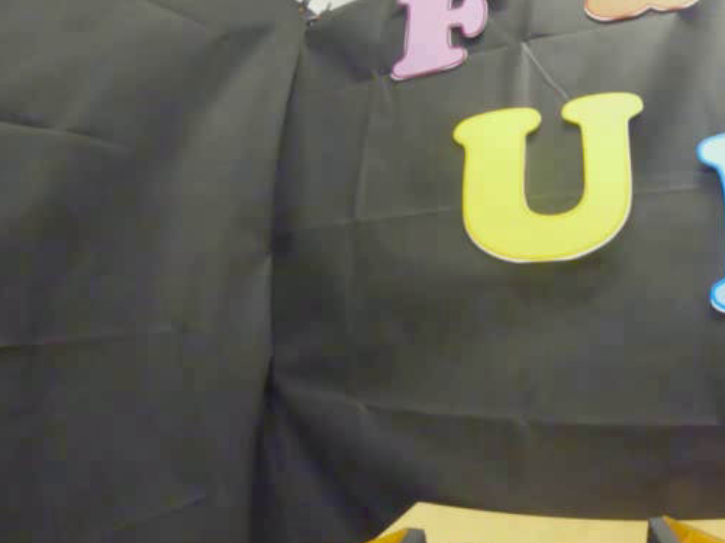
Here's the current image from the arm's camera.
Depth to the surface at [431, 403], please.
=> 83.4 cm
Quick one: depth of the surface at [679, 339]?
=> 56.5 cm
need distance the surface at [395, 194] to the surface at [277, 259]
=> 37.3 cm
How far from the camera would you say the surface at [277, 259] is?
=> 117.4 cm
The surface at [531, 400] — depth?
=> 70.9 cm
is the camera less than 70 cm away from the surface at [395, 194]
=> No
